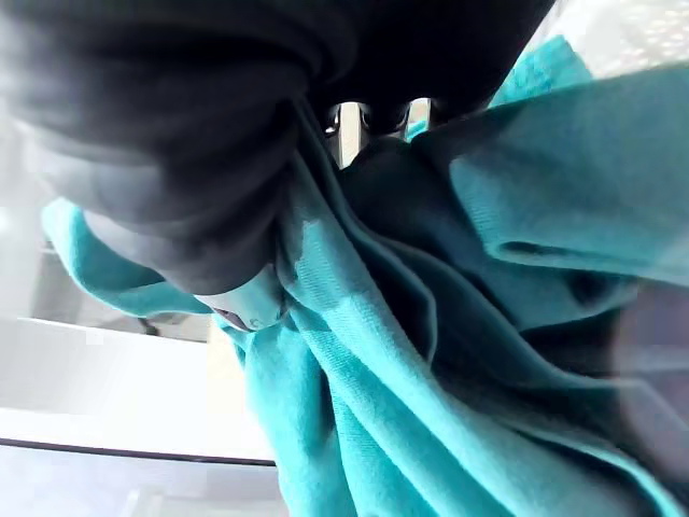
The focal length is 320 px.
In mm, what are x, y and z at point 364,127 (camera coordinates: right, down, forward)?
(8, -40, 91)

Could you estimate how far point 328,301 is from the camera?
0.07m

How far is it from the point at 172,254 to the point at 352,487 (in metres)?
0.08

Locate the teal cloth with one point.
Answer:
(451, 323)

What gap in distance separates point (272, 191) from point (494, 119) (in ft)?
0.19

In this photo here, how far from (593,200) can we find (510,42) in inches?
1.76

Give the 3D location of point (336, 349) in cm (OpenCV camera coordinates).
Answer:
(0.0, 1.9, 7.9)

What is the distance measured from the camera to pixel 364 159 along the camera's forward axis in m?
0.09

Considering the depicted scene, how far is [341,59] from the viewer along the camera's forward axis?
5.5 centimetres

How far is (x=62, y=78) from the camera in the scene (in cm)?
3.8

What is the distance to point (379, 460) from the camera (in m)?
0.09

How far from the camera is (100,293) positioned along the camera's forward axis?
3.41 inches

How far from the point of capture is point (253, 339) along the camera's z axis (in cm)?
10.6

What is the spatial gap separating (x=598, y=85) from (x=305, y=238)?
8.2 centimetres

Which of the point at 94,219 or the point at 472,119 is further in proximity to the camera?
the point at 472,119

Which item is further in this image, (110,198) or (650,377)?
(650,377)

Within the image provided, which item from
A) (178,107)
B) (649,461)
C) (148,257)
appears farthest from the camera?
(649,461)

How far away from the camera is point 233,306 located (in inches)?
3.12
